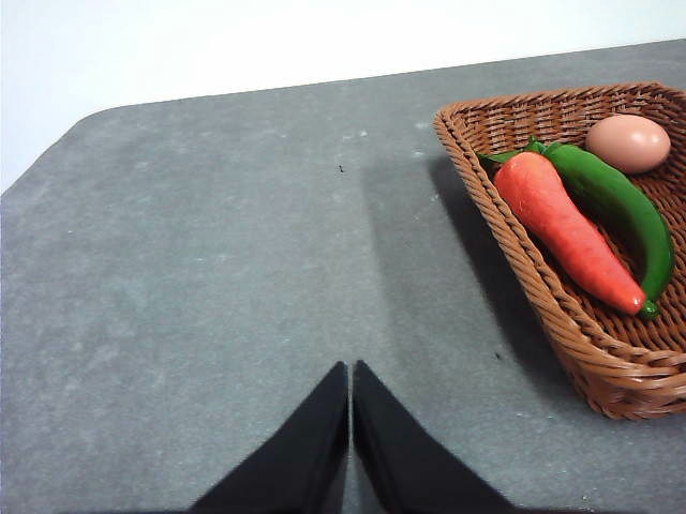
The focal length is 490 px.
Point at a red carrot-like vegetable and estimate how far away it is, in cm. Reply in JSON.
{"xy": [527, 181], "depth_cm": 32.2}
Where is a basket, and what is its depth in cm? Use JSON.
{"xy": [625, 361], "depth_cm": 17.9}
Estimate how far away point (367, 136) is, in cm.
53.5
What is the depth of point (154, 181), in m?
0.492
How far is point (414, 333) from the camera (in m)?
0.288
